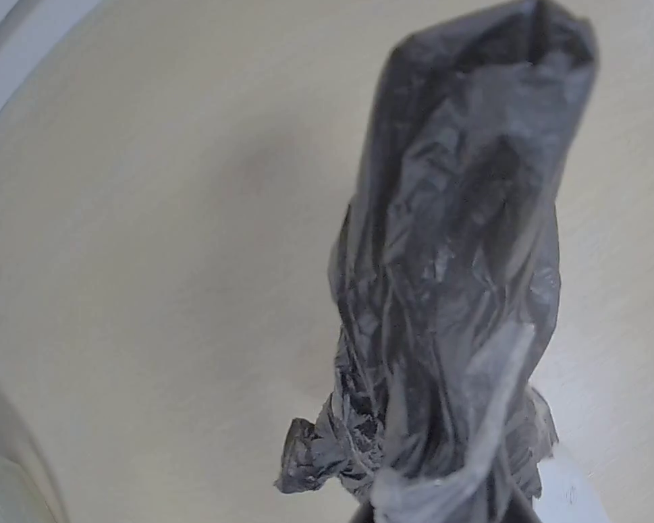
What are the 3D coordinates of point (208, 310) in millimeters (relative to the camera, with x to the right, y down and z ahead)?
(-74, 30, 221)

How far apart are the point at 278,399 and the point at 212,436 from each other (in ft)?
0.18

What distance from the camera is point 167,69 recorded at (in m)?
0.27

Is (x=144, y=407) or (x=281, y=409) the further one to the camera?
(x=144, y=407)

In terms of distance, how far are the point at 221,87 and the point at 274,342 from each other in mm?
179

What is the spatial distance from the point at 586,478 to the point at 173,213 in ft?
0.99

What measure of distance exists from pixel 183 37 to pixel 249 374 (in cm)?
26.7

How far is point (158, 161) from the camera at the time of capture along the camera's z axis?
0.25 meters

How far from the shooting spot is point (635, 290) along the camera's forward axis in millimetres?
142

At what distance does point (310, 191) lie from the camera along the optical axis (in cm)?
20.8

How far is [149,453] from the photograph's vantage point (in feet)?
0.75

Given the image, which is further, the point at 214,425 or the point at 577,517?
the point at 214,425

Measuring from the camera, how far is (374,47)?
0.685 feet

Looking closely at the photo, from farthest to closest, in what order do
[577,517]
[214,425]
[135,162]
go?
[135,162], [214,425], [577,517]

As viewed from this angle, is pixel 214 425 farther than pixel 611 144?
Yes

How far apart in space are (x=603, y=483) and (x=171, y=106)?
1.255ft

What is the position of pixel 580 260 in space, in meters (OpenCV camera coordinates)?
(0.134, 0.000, 0.154)

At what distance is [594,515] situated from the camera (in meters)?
0.13

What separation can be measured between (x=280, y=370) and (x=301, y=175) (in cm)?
11.3

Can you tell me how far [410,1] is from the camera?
20.7 cm

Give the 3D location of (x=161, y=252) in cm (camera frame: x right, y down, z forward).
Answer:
(-11.3, -0.6, 23.8)

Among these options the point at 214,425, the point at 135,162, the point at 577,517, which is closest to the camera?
the point at 577,517

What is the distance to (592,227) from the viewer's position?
6.05 inches
